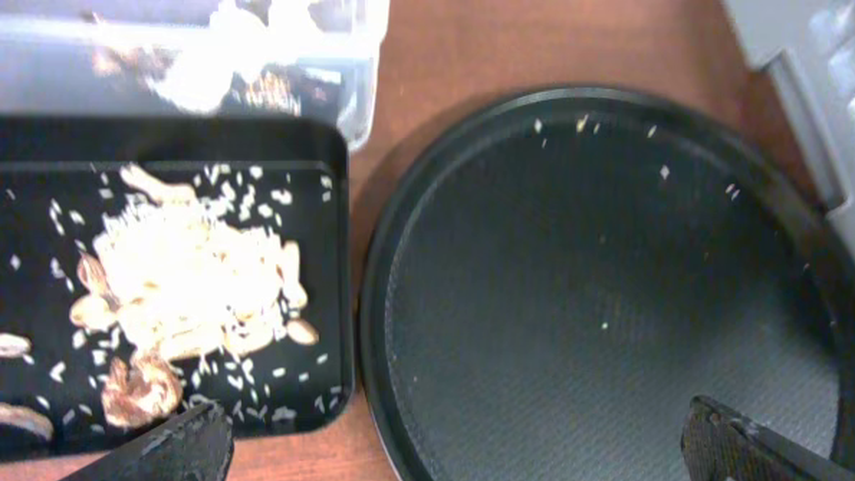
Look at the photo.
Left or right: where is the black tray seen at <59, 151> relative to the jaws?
Left.
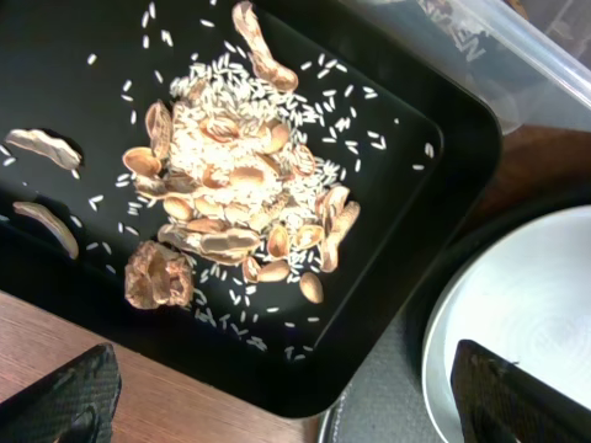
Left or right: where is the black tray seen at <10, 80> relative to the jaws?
Left.
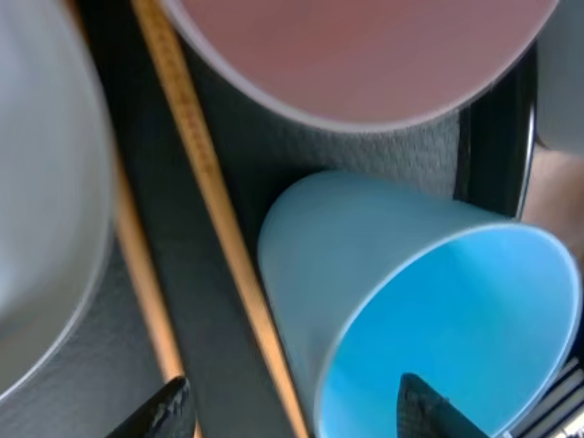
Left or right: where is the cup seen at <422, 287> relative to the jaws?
Right.
